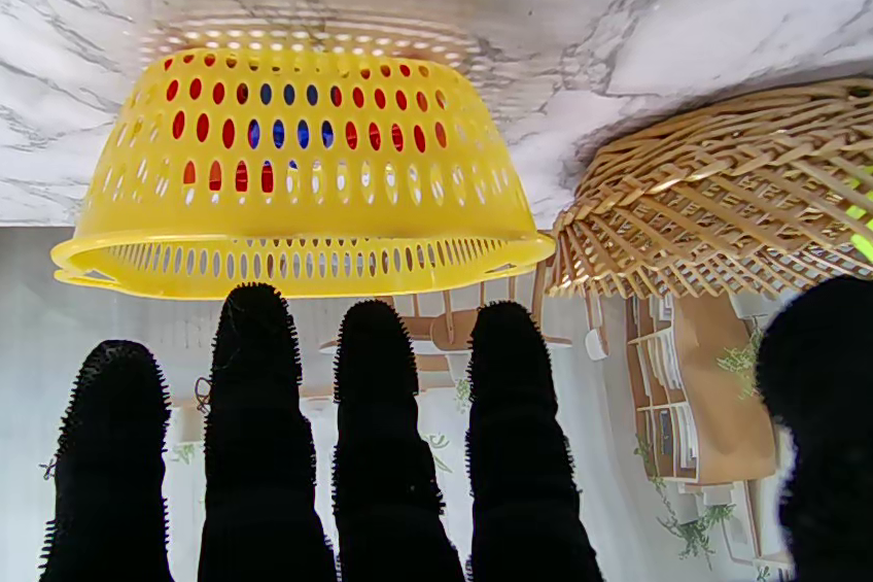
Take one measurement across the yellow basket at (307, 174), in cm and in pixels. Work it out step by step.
Physical span ≈ 12.8 cm
Edges: (95, 174), (515, 174)
Span in the image = 515 - 95 = 420 px
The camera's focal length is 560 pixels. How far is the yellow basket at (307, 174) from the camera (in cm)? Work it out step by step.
Distance from the camera = focal length × physical span / span in the image = 560 × 12.8 / 420 = 17.1 cm
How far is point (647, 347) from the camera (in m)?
0.962
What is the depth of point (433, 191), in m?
0.162
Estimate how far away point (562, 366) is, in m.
0.873
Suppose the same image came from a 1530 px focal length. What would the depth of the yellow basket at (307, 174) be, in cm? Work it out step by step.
Distance from the camera = focal length × physical span / span in the image = 1530 × 12.8 / 420 = 46.6 cm
